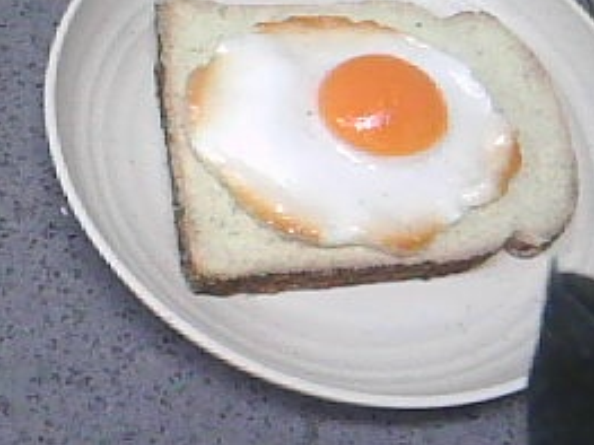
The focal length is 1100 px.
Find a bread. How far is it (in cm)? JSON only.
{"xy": [233, 254], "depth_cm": 32.3}
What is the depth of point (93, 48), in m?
0.365
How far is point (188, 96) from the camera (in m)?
0.348
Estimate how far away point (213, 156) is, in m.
0.336
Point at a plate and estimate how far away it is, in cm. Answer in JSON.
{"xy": [443, 339], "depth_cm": 33.2}
